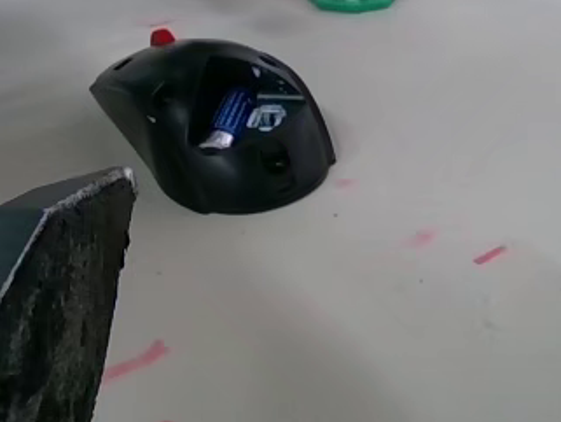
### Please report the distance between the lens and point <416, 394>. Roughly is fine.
6 in

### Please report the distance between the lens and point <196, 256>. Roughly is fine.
8 in

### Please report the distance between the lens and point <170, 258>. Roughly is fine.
8 in

